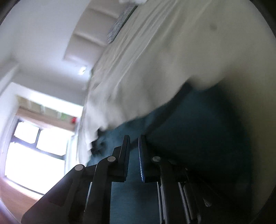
- How far is the spot at pixel 55,82 from where the picture was taken in cm? Just the number.
= 210
- How far away does the spot at pixel 76,96 sit from the point where this was shot in cm? Just the number.
= 233
- Of the spot at pixel 155,43 and the spot at pixel 78,81, which lies nearer to the camera?
= spot at pixel 155,43
- Given the spot at pixel 59,145 and the spot at pixel 88,46, return the one farther from the camera.
= spot at pixel 59,145
- distance from the spot at pixel 55,82 to the spot at pixel 59,145 in cm? Just the number.
= 169
- So how far away from us is the spot at pixel 52,113 in this picture in cm? Just the number.
= 235
- The spot at pixel 78,81 to the spot at pixel 155,43, how far in cm? Just the number.
= 255
